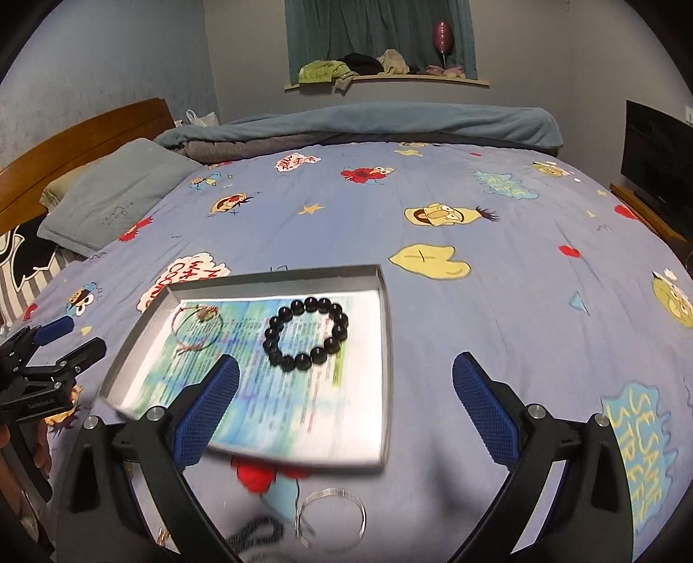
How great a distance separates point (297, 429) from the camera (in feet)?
0.60

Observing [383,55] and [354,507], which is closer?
[354,507]

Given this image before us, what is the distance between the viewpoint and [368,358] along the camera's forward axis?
0.742 ft

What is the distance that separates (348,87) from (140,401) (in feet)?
7.31

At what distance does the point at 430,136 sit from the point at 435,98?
1245 mm

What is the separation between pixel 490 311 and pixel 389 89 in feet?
6.83

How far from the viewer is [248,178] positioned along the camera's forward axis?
0.72m

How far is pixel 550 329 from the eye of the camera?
0.673ft

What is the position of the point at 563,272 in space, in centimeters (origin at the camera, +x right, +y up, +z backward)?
(28.8, 1.5, -26.0)

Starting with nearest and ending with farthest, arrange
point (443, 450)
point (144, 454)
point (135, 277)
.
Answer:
point (144, 454)
point (443, 450)
point (135, 277)

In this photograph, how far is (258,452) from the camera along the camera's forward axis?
0.17m

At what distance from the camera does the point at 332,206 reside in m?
0.49

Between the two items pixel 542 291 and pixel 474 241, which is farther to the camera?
pixel 474 241

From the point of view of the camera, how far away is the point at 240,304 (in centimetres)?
30.9

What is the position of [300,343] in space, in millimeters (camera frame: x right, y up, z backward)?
(-40, -57, -250)

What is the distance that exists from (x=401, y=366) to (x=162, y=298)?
0.32 m

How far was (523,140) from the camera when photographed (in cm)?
73.3

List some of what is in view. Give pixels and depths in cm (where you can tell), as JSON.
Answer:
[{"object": "clear bangle", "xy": [331, 518]}, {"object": "pink cord bracelet", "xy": [197, 329]}, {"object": "black bead bracelet", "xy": [306, 334]}, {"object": "shallow grey tray", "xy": [386, 347], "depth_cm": 21.2}, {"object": "wooden headboard", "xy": [82, 147]}, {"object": "folded blanket", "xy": [368, 126], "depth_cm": 88.5}]
